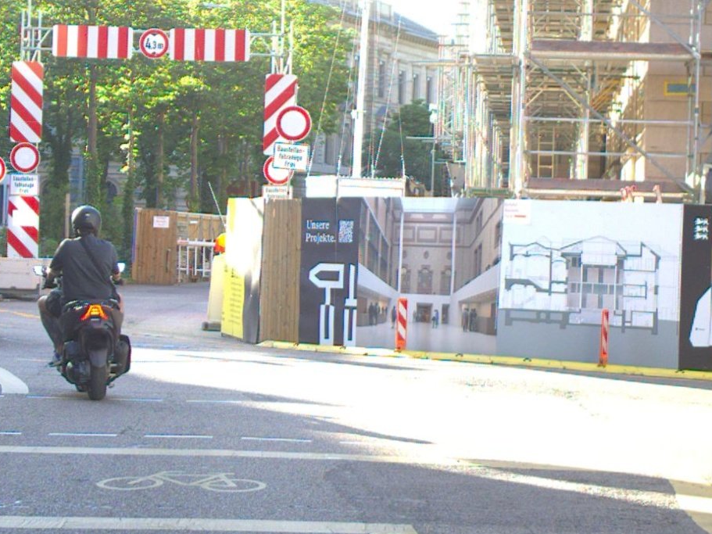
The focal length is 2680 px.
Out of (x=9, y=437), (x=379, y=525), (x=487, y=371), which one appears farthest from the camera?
(x=487, y=371)

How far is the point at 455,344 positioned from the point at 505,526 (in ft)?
63.5

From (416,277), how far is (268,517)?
1997cm

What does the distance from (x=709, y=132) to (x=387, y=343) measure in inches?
331

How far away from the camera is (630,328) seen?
32066 millimetres

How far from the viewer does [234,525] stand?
1406cm

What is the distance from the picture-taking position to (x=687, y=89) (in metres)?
40.9

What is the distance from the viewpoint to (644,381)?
103 feet

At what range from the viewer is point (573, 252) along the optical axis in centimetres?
3284

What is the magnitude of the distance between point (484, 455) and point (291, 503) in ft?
15.2

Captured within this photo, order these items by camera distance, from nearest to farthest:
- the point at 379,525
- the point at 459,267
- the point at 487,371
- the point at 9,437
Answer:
the point at 379,525 → the point at 9,437 → the point at 487,371 → the point at 459,267

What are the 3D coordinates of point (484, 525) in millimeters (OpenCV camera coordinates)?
(702, 1406, 14700)

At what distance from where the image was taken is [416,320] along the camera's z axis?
33.8 meters

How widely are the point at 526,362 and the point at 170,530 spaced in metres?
19.6

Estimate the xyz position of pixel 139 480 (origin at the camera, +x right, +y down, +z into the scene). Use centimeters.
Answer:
(-134, 131, 1648)

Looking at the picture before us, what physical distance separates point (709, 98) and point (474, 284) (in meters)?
8.49

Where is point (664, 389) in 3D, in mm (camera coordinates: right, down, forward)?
(3431, 1358, 30044)

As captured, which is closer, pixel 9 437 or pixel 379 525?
pixel 379 525

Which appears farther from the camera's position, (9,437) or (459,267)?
(459,267)

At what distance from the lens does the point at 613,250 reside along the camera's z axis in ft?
107

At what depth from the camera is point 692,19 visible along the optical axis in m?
40.9

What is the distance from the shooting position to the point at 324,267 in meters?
36.0
